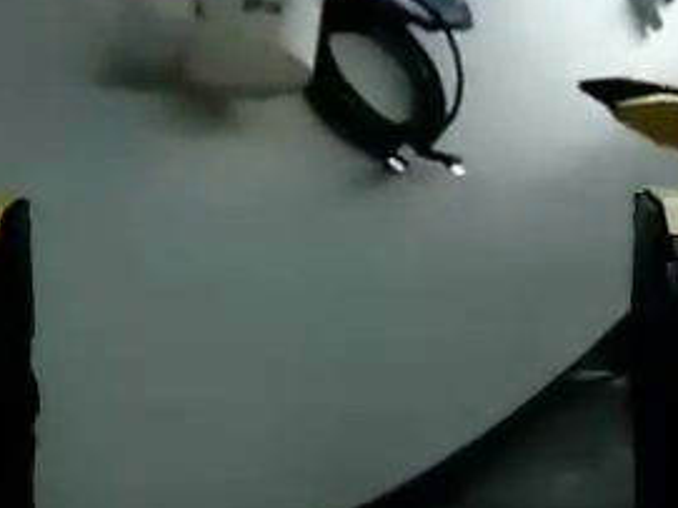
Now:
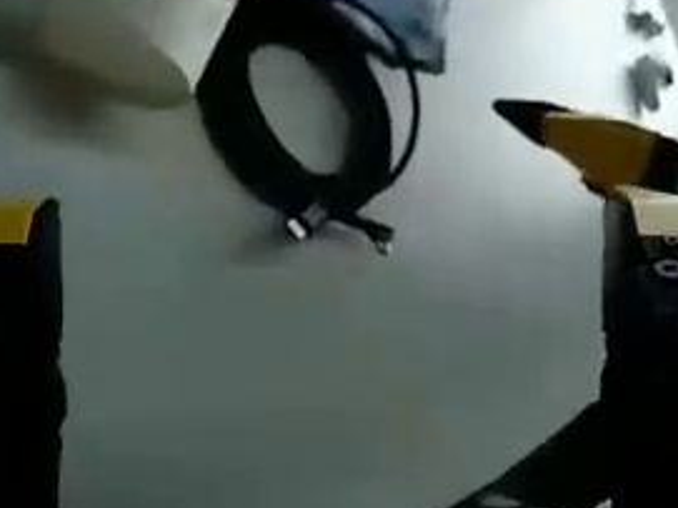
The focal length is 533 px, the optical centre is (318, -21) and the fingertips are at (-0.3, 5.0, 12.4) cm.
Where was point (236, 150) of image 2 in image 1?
[336, 116]
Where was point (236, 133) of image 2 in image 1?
[335, 104]
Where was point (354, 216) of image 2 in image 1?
[430, 151]
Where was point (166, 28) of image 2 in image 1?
[291, 38]
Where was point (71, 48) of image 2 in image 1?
[215, 68]
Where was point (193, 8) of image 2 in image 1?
[303, 19]
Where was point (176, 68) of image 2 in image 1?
[304, 66]
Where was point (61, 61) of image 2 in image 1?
[204, 79]
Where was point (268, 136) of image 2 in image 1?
[359, 101]
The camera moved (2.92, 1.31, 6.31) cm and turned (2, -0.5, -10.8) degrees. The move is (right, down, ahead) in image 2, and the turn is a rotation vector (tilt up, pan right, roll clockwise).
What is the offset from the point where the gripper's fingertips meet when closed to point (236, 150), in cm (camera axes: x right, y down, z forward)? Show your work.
Same point in image 1: (336, 116)
Lens distortion: small
Without the rotation = (336, 116) rotated by (-2, 0.5, 10.8) degrees = (313, 137)
Parallax in x = 313 − 236 = 77 px
Pixels from centre = 313 − 318 = -5 px
Depth = (focal length × move right − pixels from centre × move ahead) / parallax = (533 × 2.92 − (-5) × 6.31) / 77 = (1556.36 − (-31.55)) / 77 = 1587.91 / 77 = 20.6 cm
Right of the camera ≈ -3.3 cm
Down from the camera ≈ 6.9 cm
Offset = (right, down, depth) − fingertips = (-3.3, 6.9, 20.6) − (-0.3, 5.0, 12.4) = (-3.0, 1.9, 8.2) cm
Between the fingers? no
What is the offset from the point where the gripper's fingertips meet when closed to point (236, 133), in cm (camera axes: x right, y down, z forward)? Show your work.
Same point in image 1: (335, 104)
Lens distortion: small
Without the rotation = (335, 104) rotated by (-2, 0.5, 10.8) degrees = (314, 125)
Parallax in x = 314 − 236 = 78 px
Pixels from centre = 314 − 318 = -4 px
Depth = (focal length × move right − pixels from centre × move ahead) / parallax = (533 × 2.92 − (-4) × 6.31) / 78 = (1556.36 − (-25.24)) / 78 = 1581.6 / 78 = 20.3 cm
Right of the camera ≈ -3.3 cm
Down from the camera ≈ 6.1 cm
Offset = (right, down, depth) − fingertips = (-3.3, 6.1, 20.3) − (-0.3, 5.0, 12.4) = (-3.0, 1.1, 7.9) cm
Between the fingers? no
